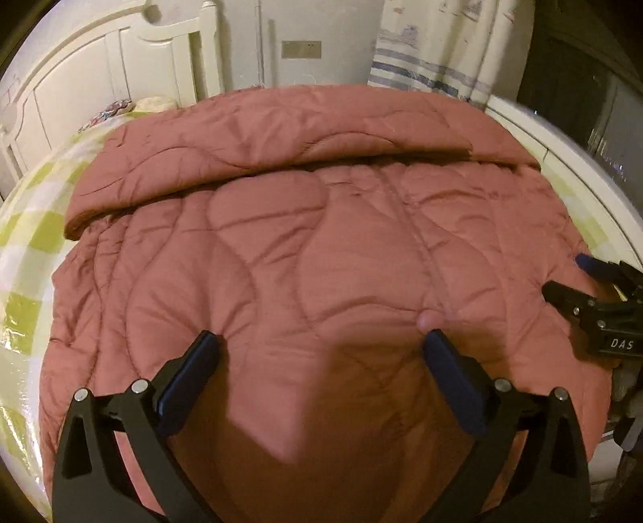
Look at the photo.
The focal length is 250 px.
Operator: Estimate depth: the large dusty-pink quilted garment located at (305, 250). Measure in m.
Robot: 0.133 metres.
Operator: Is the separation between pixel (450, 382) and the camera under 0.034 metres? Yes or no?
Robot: no
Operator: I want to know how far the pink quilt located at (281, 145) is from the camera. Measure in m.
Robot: The pink quilt located at (281, 145) sits about 0.162 metres away.
